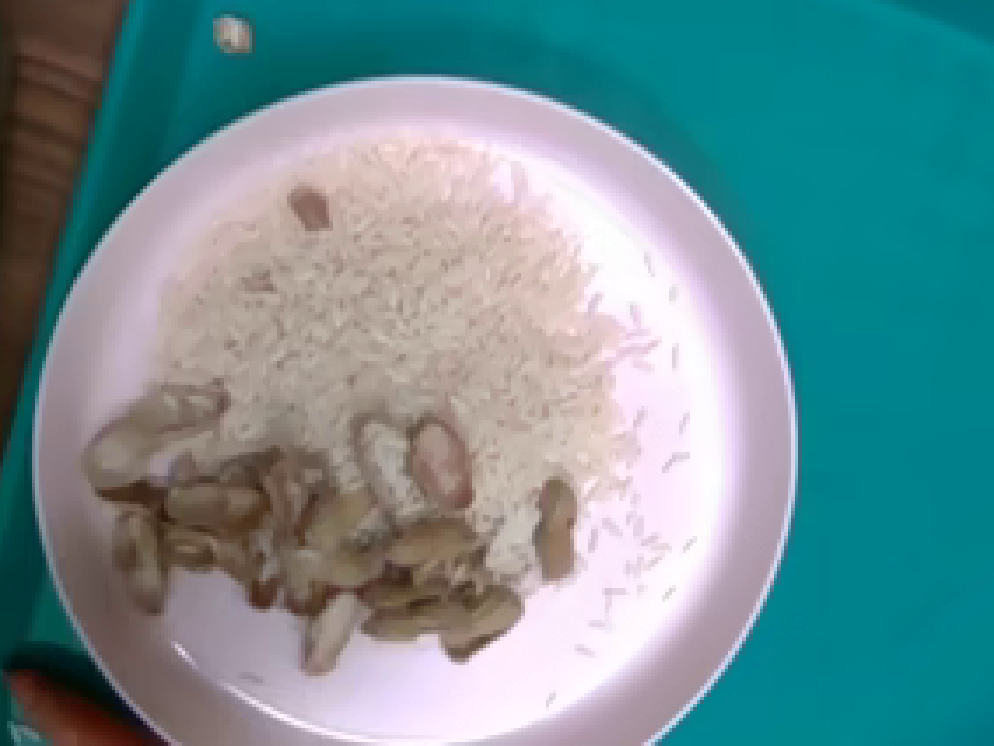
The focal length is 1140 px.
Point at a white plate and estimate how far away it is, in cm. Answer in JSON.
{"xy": [418, 740], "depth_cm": 30.9}
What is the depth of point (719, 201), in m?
0.292
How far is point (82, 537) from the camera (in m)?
0.284
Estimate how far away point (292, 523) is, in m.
0.281
